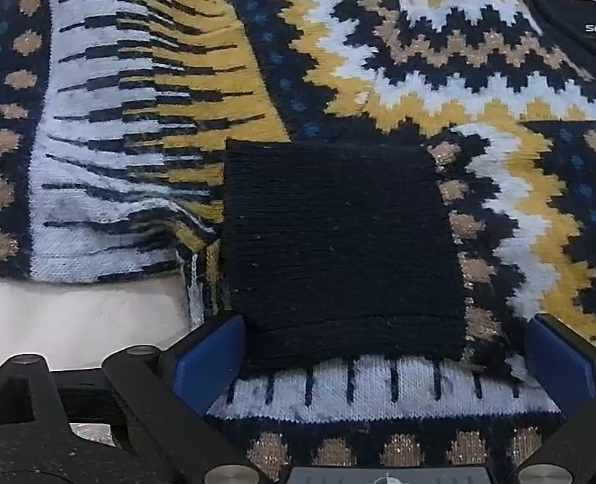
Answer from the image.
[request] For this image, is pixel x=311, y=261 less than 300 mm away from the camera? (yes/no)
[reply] yes
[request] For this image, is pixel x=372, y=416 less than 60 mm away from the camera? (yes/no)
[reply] no
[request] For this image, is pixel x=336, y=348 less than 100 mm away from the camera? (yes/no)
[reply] no
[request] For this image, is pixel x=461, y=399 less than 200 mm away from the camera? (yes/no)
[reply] yes
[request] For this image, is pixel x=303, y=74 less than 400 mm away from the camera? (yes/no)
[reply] yes
